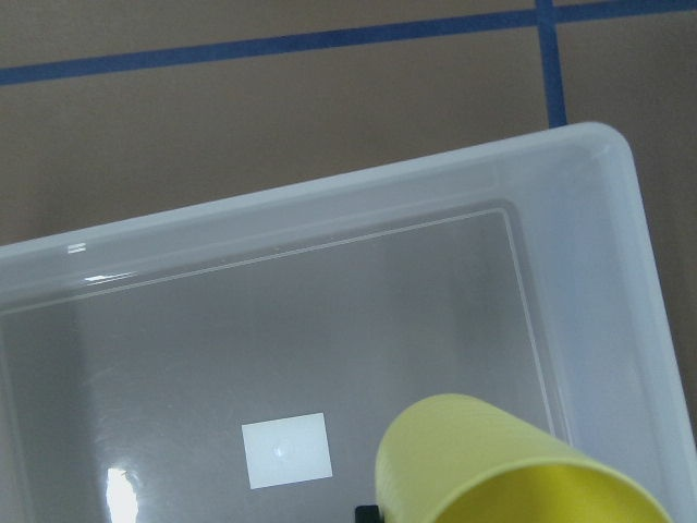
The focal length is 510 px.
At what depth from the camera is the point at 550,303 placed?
26.2 cm

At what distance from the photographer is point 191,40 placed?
0.264 m

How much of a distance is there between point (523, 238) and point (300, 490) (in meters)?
0.173

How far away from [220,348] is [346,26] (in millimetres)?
180

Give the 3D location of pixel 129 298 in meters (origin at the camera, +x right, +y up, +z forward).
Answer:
(-0.112, -0.017, 0.259)

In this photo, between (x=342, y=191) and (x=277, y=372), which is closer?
(x=342, y=191)

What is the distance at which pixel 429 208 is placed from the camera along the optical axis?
0.262 meters

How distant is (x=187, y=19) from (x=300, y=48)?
60 millimetres

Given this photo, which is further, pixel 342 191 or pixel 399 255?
pixel 399 255

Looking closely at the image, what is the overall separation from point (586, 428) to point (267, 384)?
0.162 metres

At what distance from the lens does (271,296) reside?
0.260m

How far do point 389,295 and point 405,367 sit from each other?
3.8 cm

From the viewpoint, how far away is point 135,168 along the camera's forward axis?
261mm

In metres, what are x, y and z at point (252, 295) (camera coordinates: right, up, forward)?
(-0.050, -0.016, 0.260)

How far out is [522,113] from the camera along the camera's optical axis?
0.872ft

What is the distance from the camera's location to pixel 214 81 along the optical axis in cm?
26.3

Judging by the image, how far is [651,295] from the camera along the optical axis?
194mm

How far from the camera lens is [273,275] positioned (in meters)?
0.260

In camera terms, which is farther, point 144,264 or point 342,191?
point 144,264

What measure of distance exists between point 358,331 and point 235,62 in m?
0.154

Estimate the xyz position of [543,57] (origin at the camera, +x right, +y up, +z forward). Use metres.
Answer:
(0.103, 0.109, 0.267)
